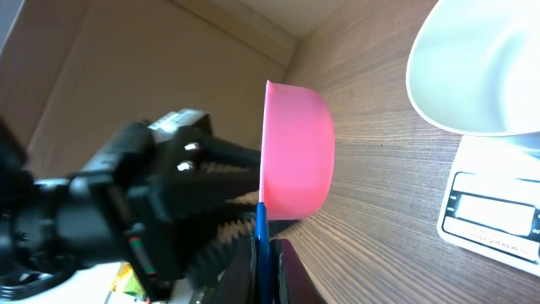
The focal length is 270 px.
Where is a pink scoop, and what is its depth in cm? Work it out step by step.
Location: (299, 143)
Edge pixels: (261, 149), (333, 154)
Apparent size = sqrt((333 - 261)^2 + (154 - 149)^2) = 72 px
Physical size: about 3.0 cm
Depth = focal length * physical size / apparent size = 270 * 3.0 / 72 = 11.2 cm
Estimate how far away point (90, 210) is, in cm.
14.6
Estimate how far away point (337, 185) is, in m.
0.43
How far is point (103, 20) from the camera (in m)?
0.75
